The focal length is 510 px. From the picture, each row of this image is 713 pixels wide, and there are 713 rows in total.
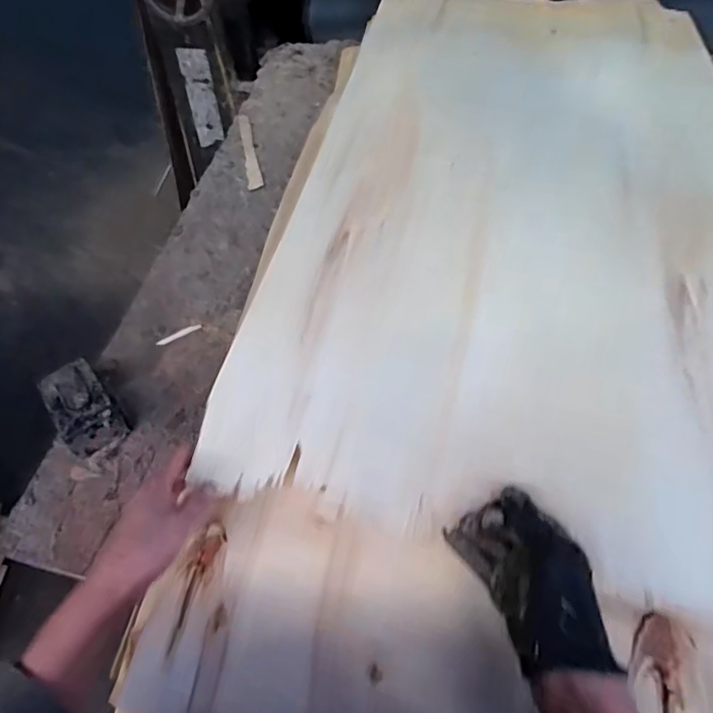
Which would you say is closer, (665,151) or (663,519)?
(663,519)

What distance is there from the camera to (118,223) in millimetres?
1892

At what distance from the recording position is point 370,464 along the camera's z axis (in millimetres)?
478

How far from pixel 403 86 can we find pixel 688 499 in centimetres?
70.7

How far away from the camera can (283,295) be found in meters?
0.607

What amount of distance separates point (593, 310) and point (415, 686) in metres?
0.415

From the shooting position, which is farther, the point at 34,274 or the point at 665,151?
the point at 34,274

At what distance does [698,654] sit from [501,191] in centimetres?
51.5

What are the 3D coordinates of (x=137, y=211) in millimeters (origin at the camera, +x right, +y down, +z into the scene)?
(-871, -578, 1922)

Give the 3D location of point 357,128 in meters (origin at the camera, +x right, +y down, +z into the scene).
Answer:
(0.000, -0.361, 0.789)

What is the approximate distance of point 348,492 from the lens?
1.518 feet

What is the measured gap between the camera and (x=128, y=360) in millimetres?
715

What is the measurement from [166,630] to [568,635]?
327 millimetres

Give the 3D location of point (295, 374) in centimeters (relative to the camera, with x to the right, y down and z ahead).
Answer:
(-6.7, 1.7, 54.3)

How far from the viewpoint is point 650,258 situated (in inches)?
25.45

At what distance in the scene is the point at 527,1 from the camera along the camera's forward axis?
104.3 cm

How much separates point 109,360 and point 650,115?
879mm

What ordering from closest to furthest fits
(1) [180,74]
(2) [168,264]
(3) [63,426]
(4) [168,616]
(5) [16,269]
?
(4) [168,616] → (3) [63,426] → (2) [168,264] → (1) [180,74] → (5) [16,269]

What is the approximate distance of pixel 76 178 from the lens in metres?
1.848

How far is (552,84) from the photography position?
86.6cm

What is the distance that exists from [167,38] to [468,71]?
67.1cm

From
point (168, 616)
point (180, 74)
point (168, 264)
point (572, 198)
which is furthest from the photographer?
point (180, 74)

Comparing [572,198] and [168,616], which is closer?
[168,616]
